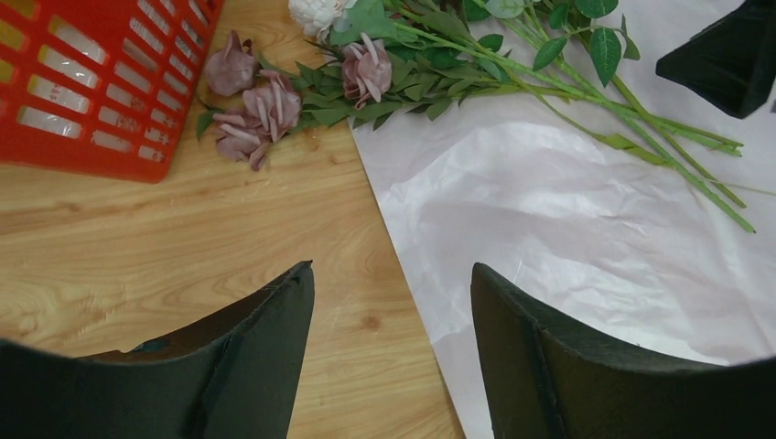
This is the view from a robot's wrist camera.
<question>After going 9 inches forward, am I still short of the red basket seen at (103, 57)? Write 1 for yes and 0 for no.</question>
<answer>0</answer>
<question>How far to the side of the end effector does the red basket lie? Measure in inches. Just the number. Positive means right.</question>
<answer>-6</answer>
